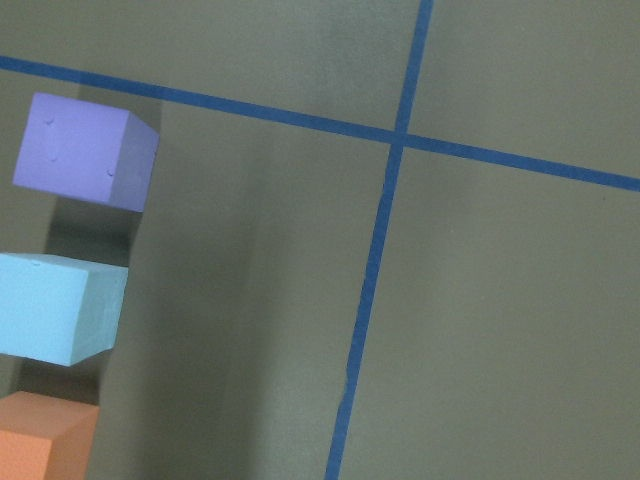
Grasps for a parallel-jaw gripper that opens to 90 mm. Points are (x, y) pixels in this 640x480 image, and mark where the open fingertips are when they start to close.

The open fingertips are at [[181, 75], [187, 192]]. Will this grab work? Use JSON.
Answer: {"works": false, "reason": "misses"}

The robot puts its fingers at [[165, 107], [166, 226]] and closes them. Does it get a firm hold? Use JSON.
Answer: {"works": false, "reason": "slips"}

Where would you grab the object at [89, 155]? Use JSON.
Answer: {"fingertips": [[91, 217], [96, 101]]}

